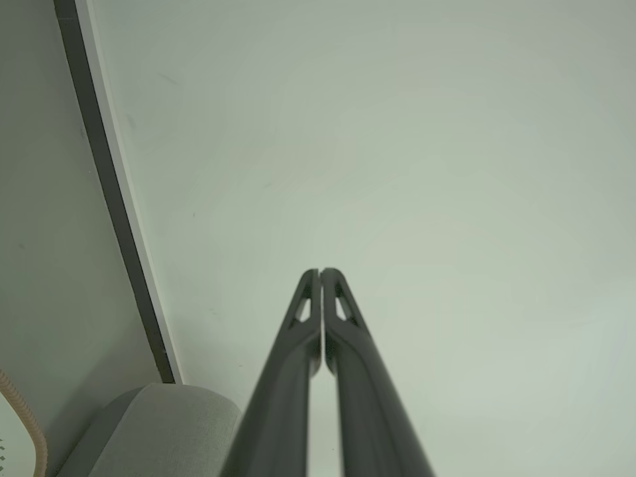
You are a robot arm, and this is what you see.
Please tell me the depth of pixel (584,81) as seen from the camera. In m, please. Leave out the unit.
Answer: 0.600
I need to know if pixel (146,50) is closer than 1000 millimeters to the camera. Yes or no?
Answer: yes
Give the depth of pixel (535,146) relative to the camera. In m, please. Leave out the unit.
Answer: 0.656
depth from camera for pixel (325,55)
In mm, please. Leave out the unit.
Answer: 604
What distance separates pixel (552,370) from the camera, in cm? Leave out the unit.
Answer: 91.1
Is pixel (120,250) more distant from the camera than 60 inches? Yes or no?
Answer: no
